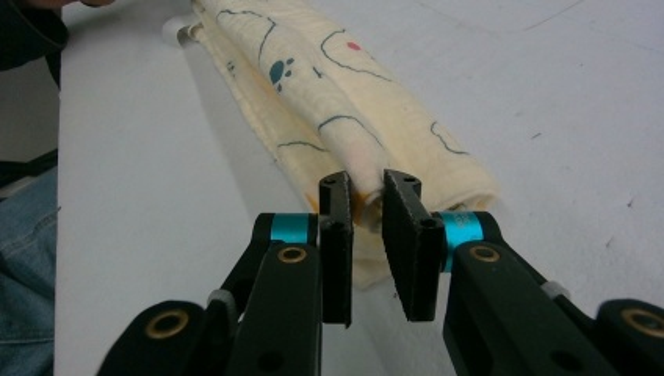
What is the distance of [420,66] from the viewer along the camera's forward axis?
0.191 metres

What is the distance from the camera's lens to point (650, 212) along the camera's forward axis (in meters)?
0.119

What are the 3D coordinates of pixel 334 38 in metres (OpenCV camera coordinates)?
(0.002, -0.081, 0.185)

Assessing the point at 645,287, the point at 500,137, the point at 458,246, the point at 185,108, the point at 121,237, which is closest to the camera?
the point at 458,246

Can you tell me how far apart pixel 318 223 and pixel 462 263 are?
0.035 m

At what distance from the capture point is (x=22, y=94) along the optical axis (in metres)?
1.647

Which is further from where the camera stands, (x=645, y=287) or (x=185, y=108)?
(x=185, y=108)

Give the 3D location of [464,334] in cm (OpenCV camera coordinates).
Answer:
(2.6, 2.8, 6.5)

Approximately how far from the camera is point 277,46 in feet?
0.588

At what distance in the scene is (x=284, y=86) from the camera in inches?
6.55

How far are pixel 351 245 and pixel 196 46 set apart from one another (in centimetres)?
25.8

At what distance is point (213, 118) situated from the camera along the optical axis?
0.210m

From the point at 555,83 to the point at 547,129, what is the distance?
3.0 cm

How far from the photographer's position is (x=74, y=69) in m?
0.304

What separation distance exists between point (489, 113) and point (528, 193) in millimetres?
47

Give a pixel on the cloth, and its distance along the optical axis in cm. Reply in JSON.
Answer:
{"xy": [345, 94], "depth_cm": 15.6}

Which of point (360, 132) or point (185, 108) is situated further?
point (185, 108)

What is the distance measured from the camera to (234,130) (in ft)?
0.649
